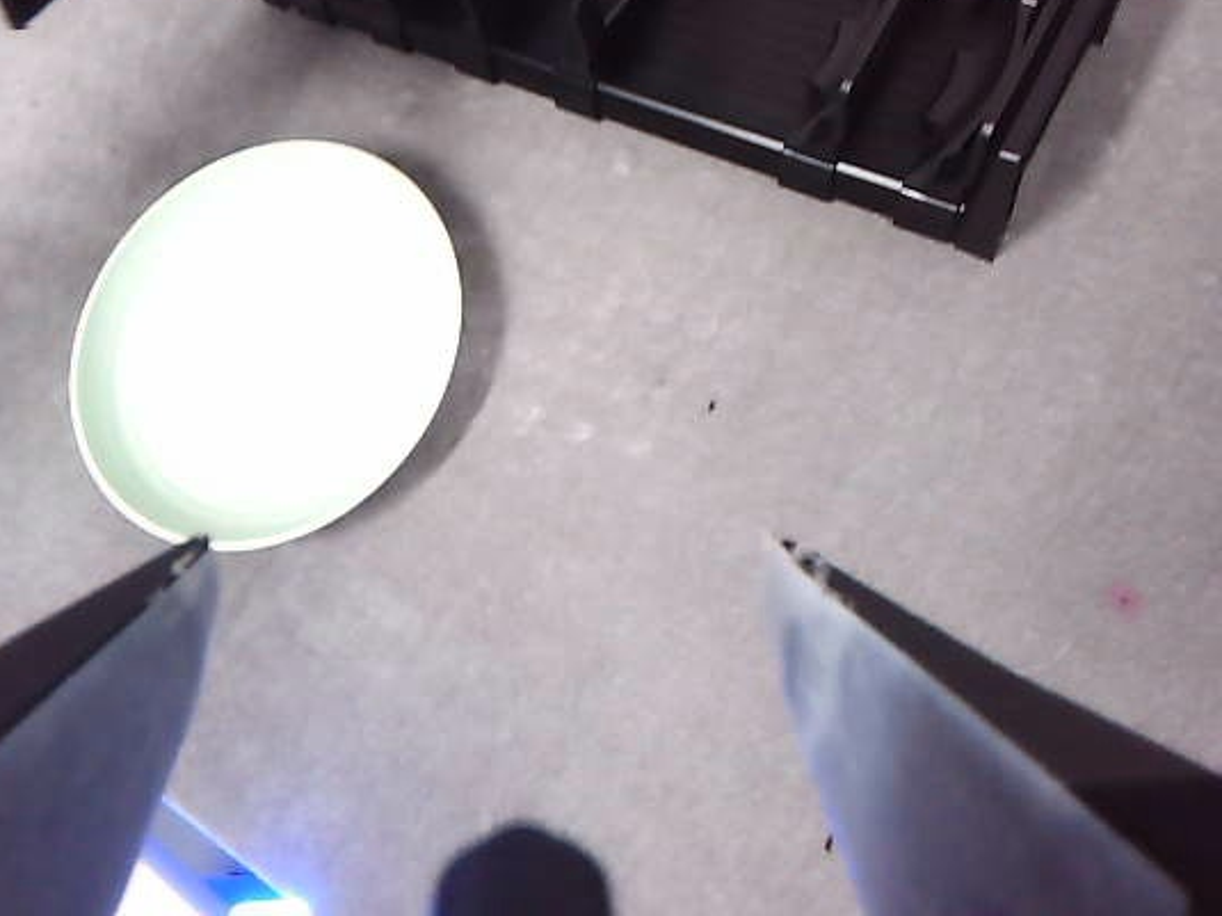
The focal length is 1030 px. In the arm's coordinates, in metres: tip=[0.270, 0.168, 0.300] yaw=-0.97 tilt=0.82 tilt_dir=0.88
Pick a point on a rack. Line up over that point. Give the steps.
Rack: pixel (743, 14)
Spot straight below the gripper: (715, 725)
Error right in the image ≈ 0.035 m
Error up in the image ≈ 0.303 m
Image right, in the arm's axes = (cos(yaw), sin(yaw)) = (cos(-0.97), sin(-0.97)) = (0.565, -0.825)
Image up, in the arm's axes = (-sin(yaw), cos(yaw)) = (0.825, 0.565)
Move = error right · image right + error up · image up = 0.035 · (0.565, -0.825) + 0.303 · (0.825, 0.565) = (0.270, 0.142) m
Target = tip + move = (0.270, 0.168) + (0.270, 0.142) = (0.540, 0.310) m
Length of the move = √(0.270² + 0.142²) = 0.305 m
Lined up before the move (within 0.02 m)? 0.305 ≥ 0.02, so no
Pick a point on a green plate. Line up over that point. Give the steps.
Green plate: pixel (268, 341)
Spot straight below the gripper: (715, 725)
Error right in the image ≈ -0.201 m
Error up in the image ≈ 0.177 m
Image right, in the arm's axes = (cos(yaw), sin(yaw)) = (cos(-0.97), sin(-0.97)) = (0.565, -0.825)
Image up, in the arm's axes = (-sin(yaw), cos(yaw)) = (0.825, 0.565)
Move = error right · image right + error up · image up = -0.201 · (0.565, -0.825) + 0.177 · (0.825, 0.565) = (0.032, 0.266) m
Target = tip + move = (0.270, 0.168) + (0.032, 0.266) = (0.302, 0.434) m
Length of the move = √(0.032² + 0.266²) = 0.268 m
Lined up before the move (within 0.02 m)? 0.268 ≥ 0.02, so no
